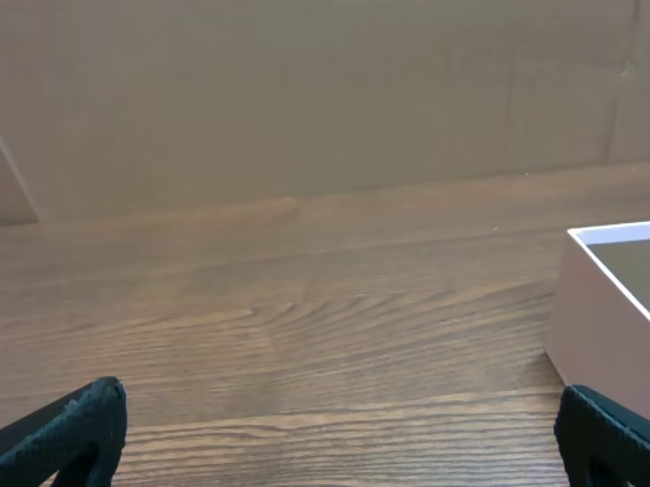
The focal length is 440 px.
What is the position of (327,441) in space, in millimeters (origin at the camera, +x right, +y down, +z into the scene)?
(2, 125, 276)

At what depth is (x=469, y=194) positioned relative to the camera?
55.9cm

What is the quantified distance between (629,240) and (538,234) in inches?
7.61

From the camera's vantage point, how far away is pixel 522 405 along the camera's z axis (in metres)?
0.279

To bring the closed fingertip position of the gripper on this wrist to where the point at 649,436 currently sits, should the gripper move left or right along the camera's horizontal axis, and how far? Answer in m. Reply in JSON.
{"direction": "right", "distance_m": 0.048}

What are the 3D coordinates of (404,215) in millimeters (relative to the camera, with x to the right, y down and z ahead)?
(96, -34, 528)

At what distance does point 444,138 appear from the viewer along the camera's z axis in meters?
0.575

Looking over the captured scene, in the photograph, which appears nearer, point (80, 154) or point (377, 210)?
point (377, 210)

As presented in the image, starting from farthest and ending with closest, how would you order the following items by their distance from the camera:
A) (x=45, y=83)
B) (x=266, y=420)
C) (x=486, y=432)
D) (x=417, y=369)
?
(x=45, y=83) > (x=417, y=369) > (x=266, y=420) > (x=486, y=432)

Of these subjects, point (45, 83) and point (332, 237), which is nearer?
point (332, 237)

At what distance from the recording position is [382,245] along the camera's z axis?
474mm

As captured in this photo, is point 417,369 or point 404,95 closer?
point 417,369

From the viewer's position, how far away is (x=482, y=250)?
442 mm

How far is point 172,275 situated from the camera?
472 millimetres

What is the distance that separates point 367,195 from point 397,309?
24.4cm

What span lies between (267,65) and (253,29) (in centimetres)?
4.2

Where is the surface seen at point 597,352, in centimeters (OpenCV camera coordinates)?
(15.5, 6.2, 24.1)

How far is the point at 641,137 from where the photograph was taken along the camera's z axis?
57.3 centimetres

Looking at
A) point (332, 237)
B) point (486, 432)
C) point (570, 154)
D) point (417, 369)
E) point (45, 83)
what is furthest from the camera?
point (570, 154)

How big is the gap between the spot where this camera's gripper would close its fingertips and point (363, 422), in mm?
208

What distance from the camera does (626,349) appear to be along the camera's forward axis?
21.3cm

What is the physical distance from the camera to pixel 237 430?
11.49 inches

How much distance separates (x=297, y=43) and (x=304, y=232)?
0.726ft

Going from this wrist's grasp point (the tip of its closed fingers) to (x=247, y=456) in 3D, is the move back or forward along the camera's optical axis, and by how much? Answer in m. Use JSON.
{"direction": "forward", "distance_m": 0.179}

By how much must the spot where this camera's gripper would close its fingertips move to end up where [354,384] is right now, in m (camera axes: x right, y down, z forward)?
(0.018, 0.067, 0.217)

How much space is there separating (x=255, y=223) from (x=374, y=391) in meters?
0.308

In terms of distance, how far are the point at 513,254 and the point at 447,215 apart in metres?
0.106
